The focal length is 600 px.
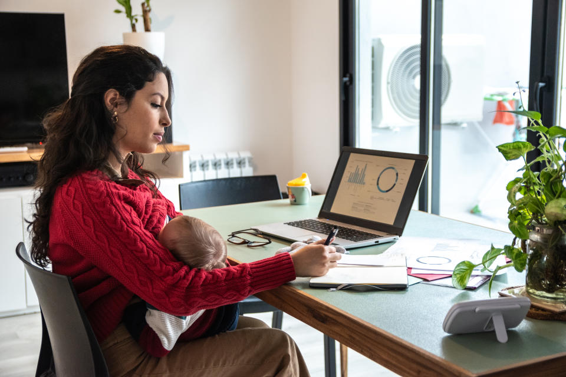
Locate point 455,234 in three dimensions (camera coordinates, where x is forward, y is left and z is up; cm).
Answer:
(159, -46, -12)

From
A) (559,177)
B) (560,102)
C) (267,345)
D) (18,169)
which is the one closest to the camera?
(559,177)

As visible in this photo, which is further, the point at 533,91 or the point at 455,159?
the point at 455,159

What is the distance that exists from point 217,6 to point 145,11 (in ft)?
2.12

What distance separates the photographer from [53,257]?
122 centimetres

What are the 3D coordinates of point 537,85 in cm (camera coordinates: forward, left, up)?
(248, -106, 43)

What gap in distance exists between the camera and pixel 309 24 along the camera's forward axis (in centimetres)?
395

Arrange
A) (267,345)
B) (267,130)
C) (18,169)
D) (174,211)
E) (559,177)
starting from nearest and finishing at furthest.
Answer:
(559,177)
(267,345)
(174,211)
(18,169)
(267,130)

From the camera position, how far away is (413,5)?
327cm

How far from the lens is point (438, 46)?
3.12m

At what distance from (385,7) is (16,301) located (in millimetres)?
2562

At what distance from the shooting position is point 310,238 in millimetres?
1464

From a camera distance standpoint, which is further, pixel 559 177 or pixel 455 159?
pixel 455 159

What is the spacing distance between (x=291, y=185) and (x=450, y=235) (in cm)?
67

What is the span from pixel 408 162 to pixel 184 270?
2.49 ft

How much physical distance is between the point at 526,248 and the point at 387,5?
2669 millimetres

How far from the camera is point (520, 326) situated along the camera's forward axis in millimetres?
959

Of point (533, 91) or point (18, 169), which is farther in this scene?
point (18, 169)

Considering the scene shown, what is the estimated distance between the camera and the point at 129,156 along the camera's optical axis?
5.27 ft

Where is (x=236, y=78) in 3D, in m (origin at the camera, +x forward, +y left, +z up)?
(4.02, 0.32, 0.74)

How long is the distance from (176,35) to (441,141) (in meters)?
1.78

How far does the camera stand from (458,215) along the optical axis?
10.7 feet

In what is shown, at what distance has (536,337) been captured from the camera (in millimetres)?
911
